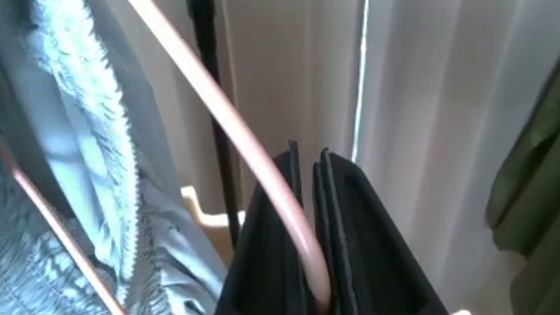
Query: I need to know if the point at 431,241 is closer than 200 cm to the camera. Reply YES or NO.
Result: YES
Query: What's the camera's distance to the point at 464,69? (Unit: cm)
Result: 69.7 cm
Query: What's the z-distance of the point at 508,183 from the camera? (Unit: cm)
Result: 76.2 cm
Query: The point at 501,27 to the point at 508,183, how far? (Unit: cm)
Result: 25.5 cm
Query: the point at 501,27 vs the point at 309,137, which is further away
Result: the point at 309,137
Query: Say how far the point at 309,137 is from the point at 187,159. (Unit: cm)
Result: 37.3 cm
Query: What's the range from the camera to the point at 187,159? (Unit: cm)
Result: 117.2 cm
Query: depth from camera for the point at 271,8
(Unit: cm)
Result: 77.7 cm
